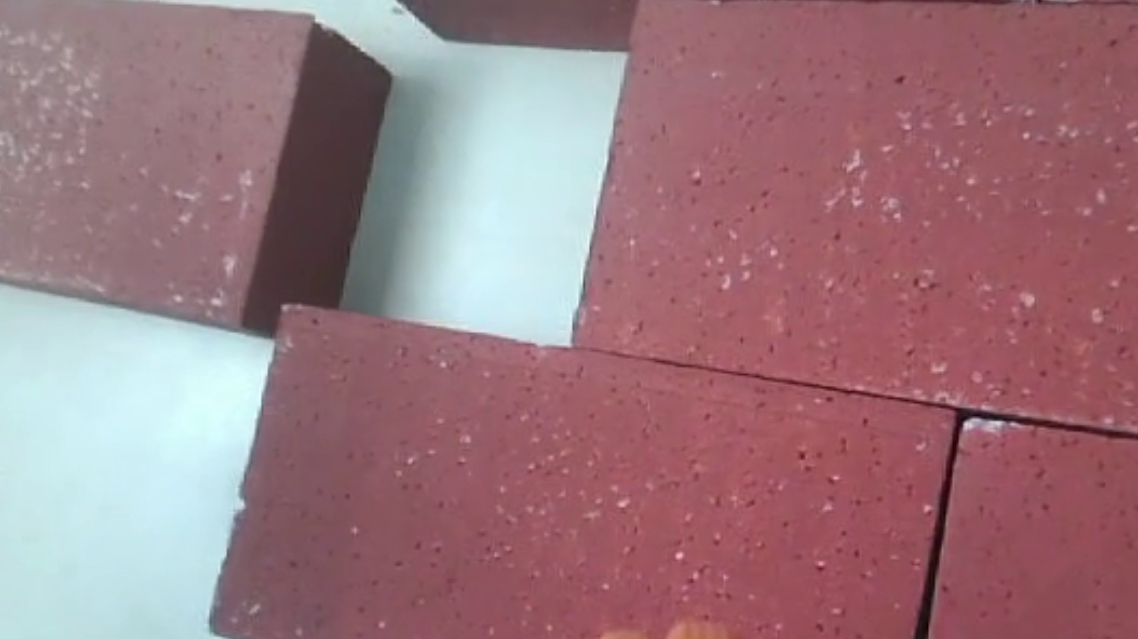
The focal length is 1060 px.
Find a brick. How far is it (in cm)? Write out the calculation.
Location: (171, 178)
Edges: (166, 314), (190, 7)
Apparent size = √((190 - 166)² + (314 - 7)²) = 308 px
Actual size ≈ 12.3 cm
Depth = focal length × actual size / apparent size = 1060 × 12.3 / 308 = 42.3 cm
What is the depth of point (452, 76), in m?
0.43
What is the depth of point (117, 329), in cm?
48.2
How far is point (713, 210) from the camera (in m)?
0.34
